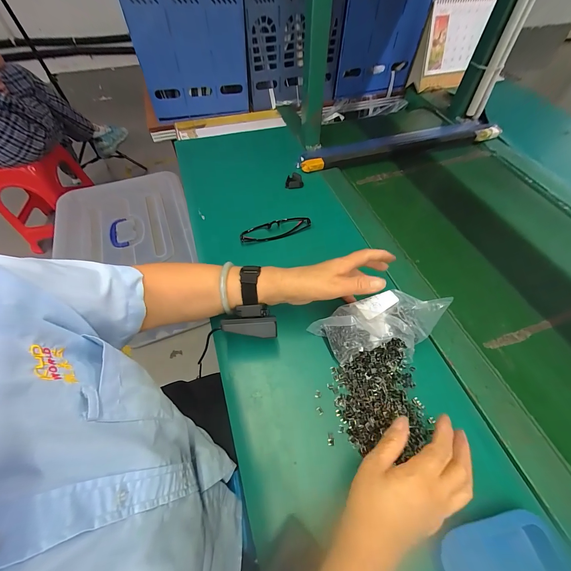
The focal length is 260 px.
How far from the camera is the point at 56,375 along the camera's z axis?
0.653 ft

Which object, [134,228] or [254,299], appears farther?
[134,228]

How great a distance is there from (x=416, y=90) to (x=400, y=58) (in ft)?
0.34

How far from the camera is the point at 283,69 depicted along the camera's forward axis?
2.343 feet

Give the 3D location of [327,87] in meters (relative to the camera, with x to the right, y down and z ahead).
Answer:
(0.127, -0.595, 0.790)

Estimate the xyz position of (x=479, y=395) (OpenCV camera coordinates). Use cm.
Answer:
(25.4, 14.4, 34.5)

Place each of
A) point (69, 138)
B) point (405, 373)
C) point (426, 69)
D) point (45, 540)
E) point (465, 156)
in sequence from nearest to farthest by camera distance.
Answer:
1. point (45, 540)
2. point (405, 373)
3. point (465, 156)
4. point (426, 69)
5. point (69, 138)

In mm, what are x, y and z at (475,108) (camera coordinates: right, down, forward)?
(525, -491, 729)

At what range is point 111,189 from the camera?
1119mm

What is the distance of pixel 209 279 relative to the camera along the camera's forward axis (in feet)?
1.07

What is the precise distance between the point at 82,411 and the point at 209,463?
9.88 inches

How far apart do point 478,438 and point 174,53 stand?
0.88m

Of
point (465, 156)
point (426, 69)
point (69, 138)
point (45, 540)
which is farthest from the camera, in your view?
point (69, 138)

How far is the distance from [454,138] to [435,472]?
0.74 m

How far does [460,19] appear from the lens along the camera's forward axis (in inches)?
30.30

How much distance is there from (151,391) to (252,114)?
0.77 metres

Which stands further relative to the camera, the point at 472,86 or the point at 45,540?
the point at 472,86

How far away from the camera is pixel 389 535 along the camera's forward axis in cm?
21.8

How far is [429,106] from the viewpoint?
81.6cm

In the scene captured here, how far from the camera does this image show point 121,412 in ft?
0.76

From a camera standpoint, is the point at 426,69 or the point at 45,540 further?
the point at 426,69

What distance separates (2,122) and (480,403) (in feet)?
5.31

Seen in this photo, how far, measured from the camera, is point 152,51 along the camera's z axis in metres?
0.59
